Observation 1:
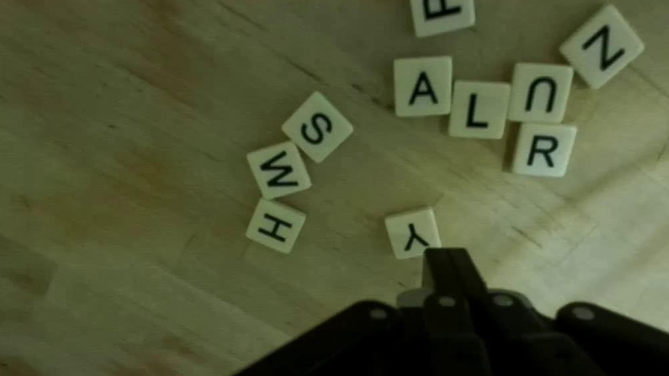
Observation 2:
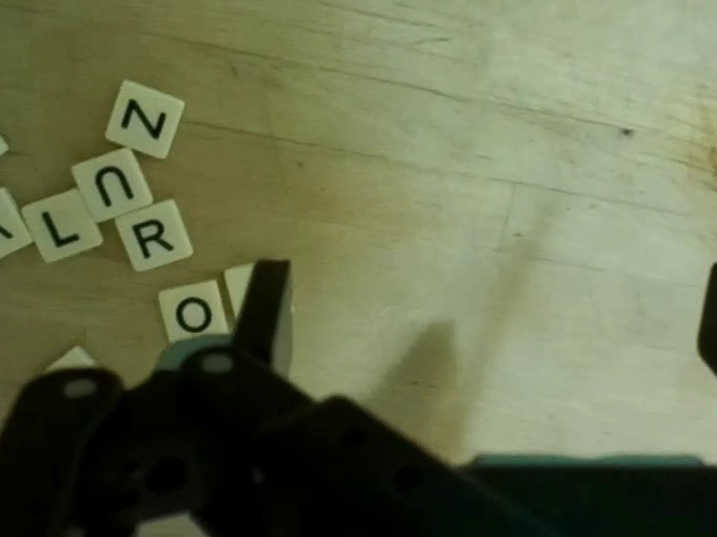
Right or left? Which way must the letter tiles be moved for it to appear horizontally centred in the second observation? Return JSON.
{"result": "right"}

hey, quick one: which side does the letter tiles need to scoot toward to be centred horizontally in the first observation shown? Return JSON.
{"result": "left"}

